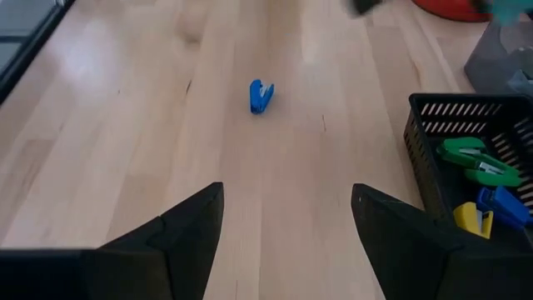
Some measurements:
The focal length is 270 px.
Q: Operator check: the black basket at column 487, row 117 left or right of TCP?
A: right
